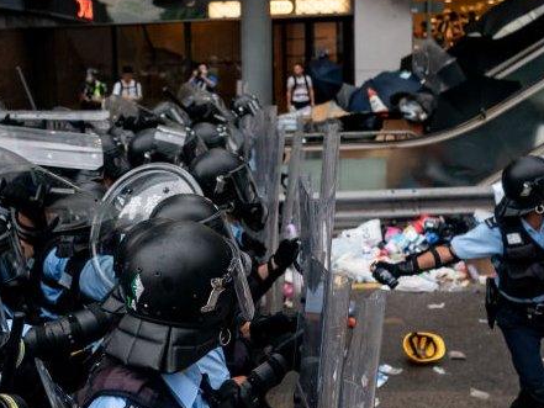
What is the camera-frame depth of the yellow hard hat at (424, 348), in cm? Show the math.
Edge pixels: (402, 348), (447, 348)
True span across the line of sight ≈ 32.6 cm
Span in pixels = 447 − 402 = 45 px
Focal length ≈ 920 px
Distance from the camera = focal length × true span / span in pixels = 920 × 32.6 / 45 = 666.5 cm
